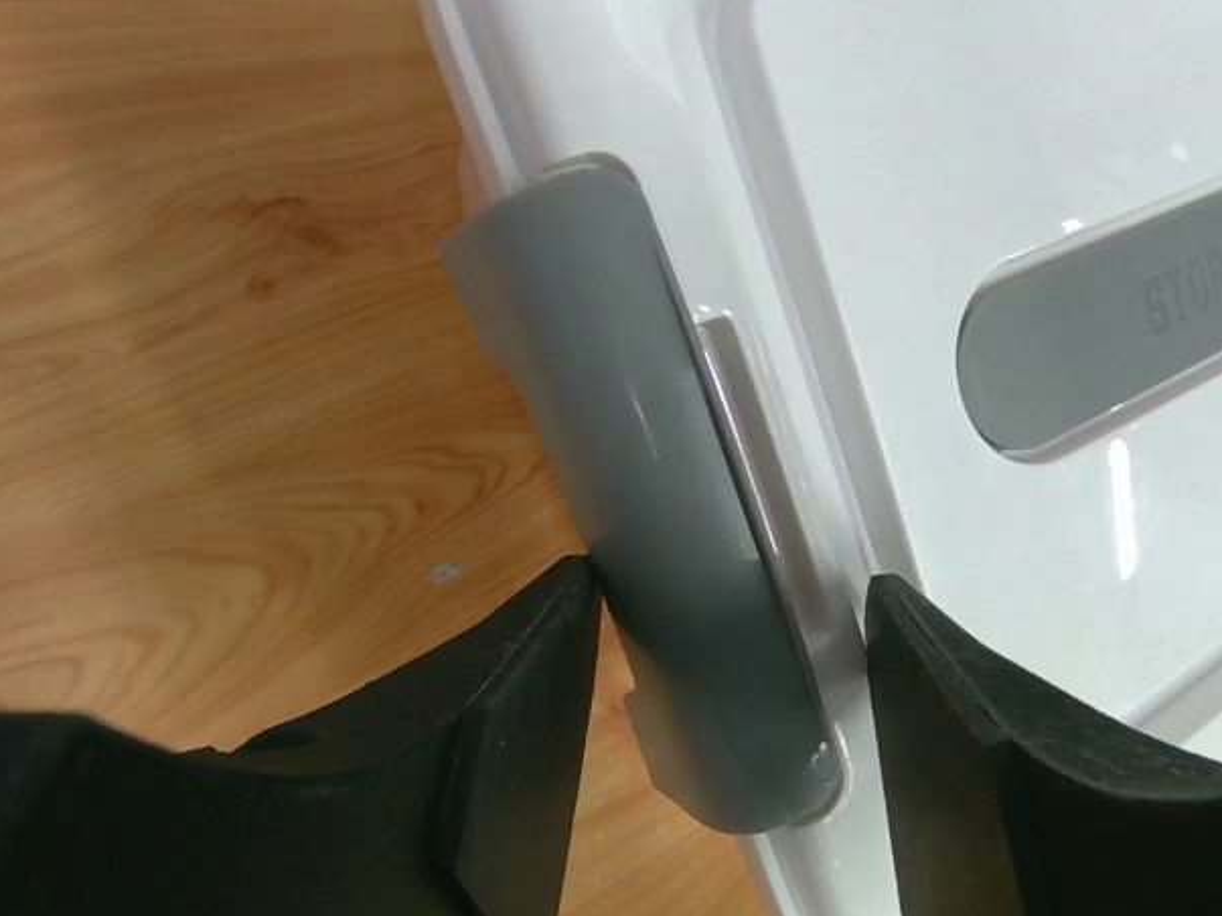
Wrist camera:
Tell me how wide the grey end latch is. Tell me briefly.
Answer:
roughly 2.6 cm
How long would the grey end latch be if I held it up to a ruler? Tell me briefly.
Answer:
About 10.2 cm.
